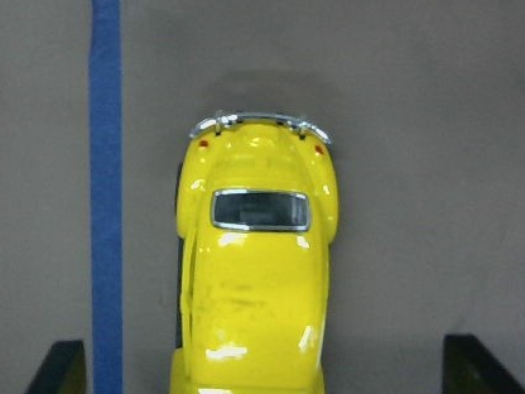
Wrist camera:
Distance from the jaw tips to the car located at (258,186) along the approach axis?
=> About 0.006 m.
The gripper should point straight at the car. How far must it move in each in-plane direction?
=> Move the gripper 0.001 m to the left and 0.045 m up.
